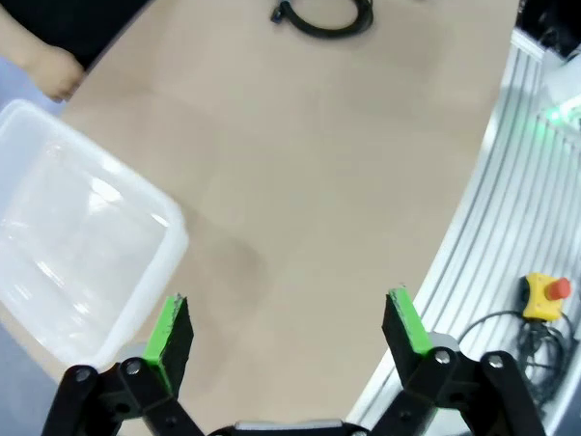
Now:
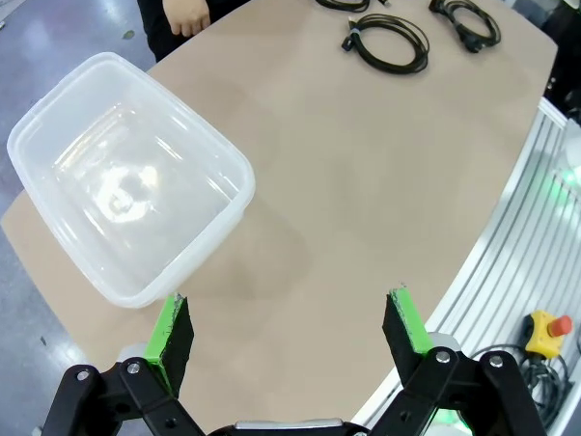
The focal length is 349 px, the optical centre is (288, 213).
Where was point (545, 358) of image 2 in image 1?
[546, 320]
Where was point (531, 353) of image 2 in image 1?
[530, 318]
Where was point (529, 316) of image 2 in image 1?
[524, 279]
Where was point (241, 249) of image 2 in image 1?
[194, 277]
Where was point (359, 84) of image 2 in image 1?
[296, 60]
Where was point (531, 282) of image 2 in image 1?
[523, 239]
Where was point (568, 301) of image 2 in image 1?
[566, 254]
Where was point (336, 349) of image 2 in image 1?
[309, 365]
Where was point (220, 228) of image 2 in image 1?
[153, 280]
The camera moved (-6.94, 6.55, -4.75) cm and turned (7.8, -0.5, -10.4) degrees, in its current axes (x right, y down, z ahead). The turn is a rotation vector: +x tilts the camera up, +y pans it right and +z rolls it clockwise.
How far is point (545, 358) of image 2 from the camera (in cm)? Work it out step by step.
In image 1: (546, 320)
Lens distortion: too large to triangulate
Depth by eye ≈ 52.1 cm
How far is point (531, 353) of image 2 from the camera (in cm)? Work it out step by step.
In image 1: (530, 318)
Lens distortion: too large to triangulate
Depth by eye ≈ 52.9 cm
